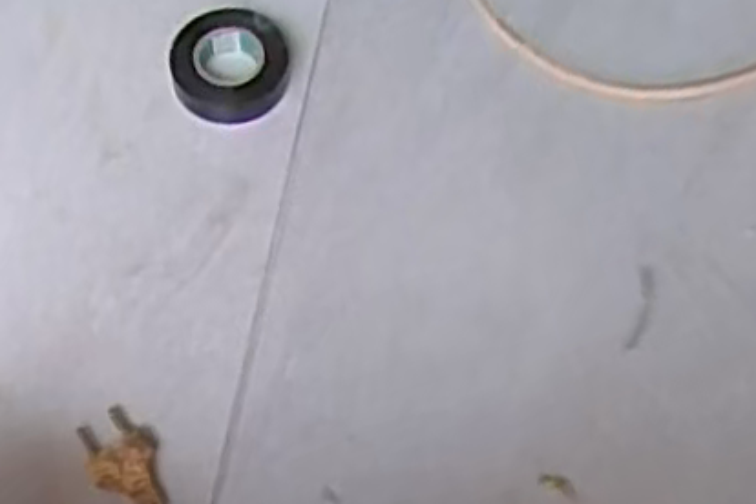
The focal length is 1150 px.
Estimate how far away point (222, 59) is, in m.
0.629
